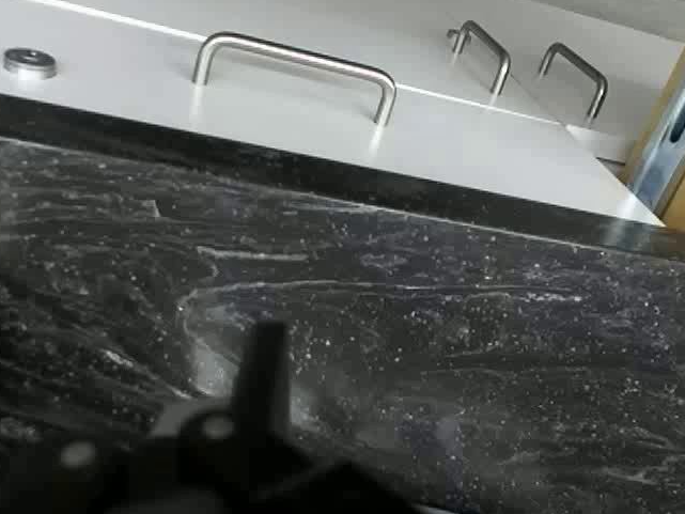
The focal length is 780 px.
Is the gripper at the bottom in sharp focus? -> No, it's blurry
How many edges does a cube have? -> 12 edges
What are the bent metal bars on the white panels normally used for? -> Pulling drawers or doors open
Who's farther from the camera here, the point at <19, 34> or the point at <190, 341>? -> point at <19, 34>
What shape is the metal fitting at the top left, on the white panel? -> It's a short, round disc.
Work out how far the dark counter at <460, 293> is from the camera's viewpoint. Report lengths in cm. Just the number. -> 35.3
